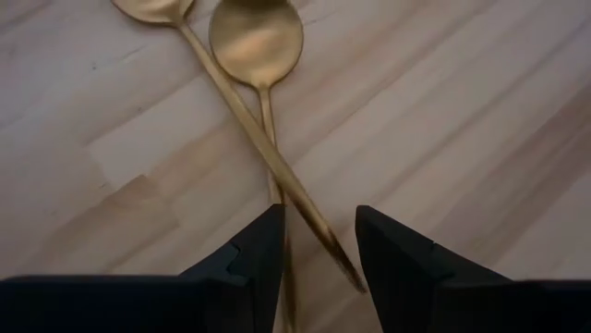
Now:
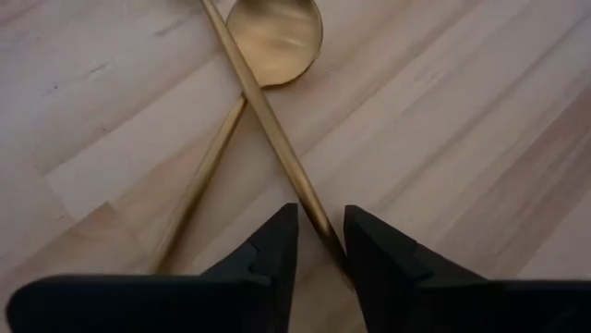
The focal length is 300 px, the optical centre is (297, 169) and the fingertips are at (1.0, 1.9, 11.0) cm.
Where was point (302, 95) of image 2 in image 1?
[312, 91]
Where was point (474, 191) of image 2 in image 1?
[469, 183]
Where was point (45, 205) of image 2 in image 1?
[88, 174]
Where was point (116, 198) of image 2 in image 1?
[150, 171]
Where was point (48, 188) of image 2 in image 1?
[89, 158]
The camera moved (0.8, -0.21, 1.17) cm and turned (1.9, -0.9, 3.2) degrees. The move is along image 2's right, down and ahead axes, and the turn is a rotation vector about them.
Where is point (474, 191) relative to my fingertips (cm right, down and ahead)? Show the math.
Same point in image 1: (469, 183)
Lens distortion: small
Corrected for the turn = (469, 183) rotated by (-1.9, 0.9, -3.2) degrees = (476, 183)
Disparity in y = 183 - 191 = -8 px, too small to triangulate
Depth ≈ 10.9 cm
Right of the camera = (x - centre x) × depth / focal length = (474 - 297) × 10.9 / 300 = 6.4 cm
Down from the camera = (y - centre y) × depth / focal length = (191 - 169) × 10.9 / 300 = 0.8 cm
Offset = (right, down, depth) - fingertips = (6.4, 0.8, 10.9) - (1.0, 1.9, 11.0) = (5.4, -1.1, -0.1) cm
Between the fingers? no
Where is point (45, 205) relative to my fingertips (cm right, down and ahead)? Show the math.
Same point in image 1: (88, 174)
Lens distortion: small
Corrected for the turn = (88, 174) rotated by (-1.9, 0.9, -3.2) degrees = (95, 195)
Disparity in x = 95 - 45 = 50 px
Pixels from centre = 95 - 297 = -202 px
Depth = (focal length × move right - pixels from centre × move ahead) / disparity = (300 × 0.8 - (-202) × 1.17) / 50 = (240 - (-236.34)) / 50 = 476.34 / 50 = 9.5 cm
Right of the camera = (x - centre x) × depth / focal length = (45 - 297) × 9.5 / 300 = -8.0 cm
Down from the camera = (y - centre y) × depth / focal length = (205 - 169) × 9.5 / 300 = 1.1 cm
Offset = (right, down, depth) - fingertips = (-8.0, 1.1, 9.5) - (1.0, 1.9, 11.0) = (-9.0, -0.8, -1.5) cm
Between the fingers? no
